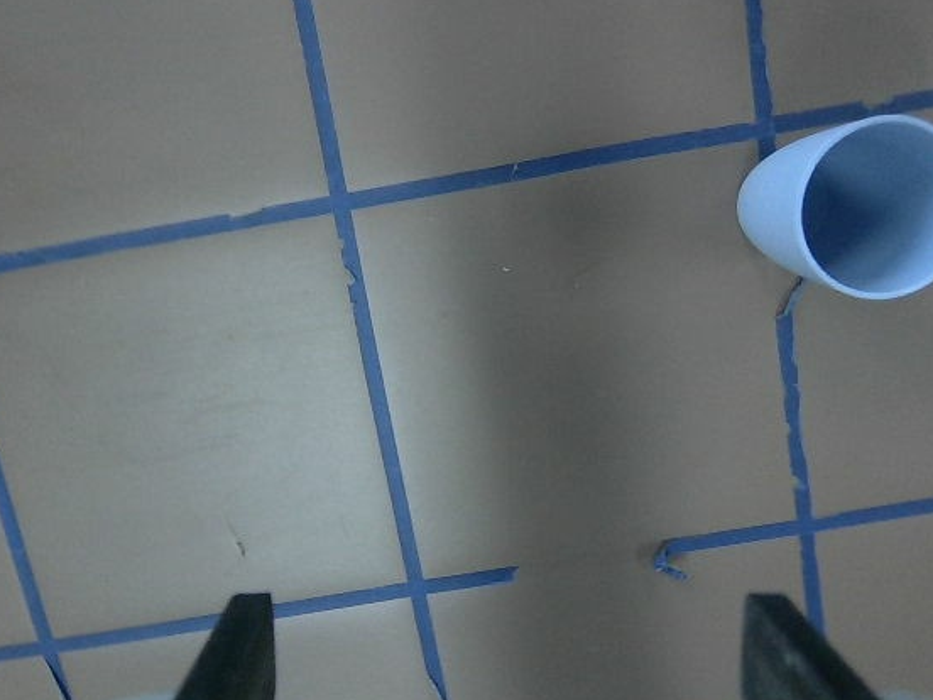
Give me the range from the camera to the cup at x=861, y=207.
Roughly 43.6cm from the viewpoint.
What planar nudge makes the fingers point straight at the cup at x=861, y=207?
The offset is 22.1cm to the right and 9.8cm up.
